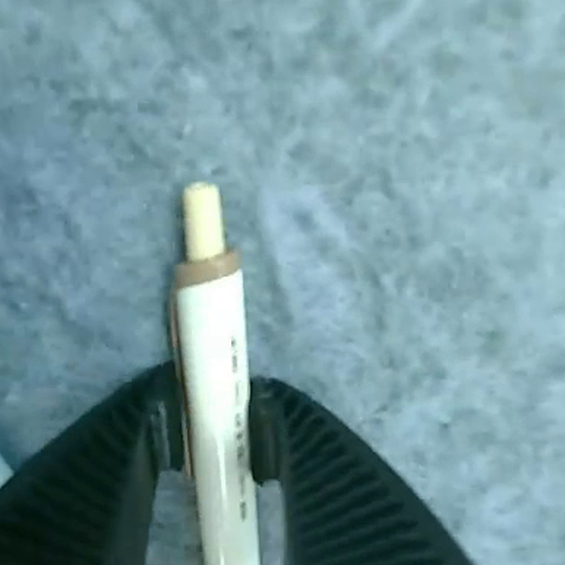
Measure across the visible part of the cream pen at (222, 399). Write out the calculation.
True size ≈ 1.2 cm
Edges: (181, 402), (248, 398)
Apparent size = √((248 - 181)² + (402 - 398)²) = 67 px
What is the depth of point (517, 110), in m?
0.098
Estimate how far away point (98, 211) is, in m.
0.106
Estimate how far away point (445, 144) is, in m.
0.100
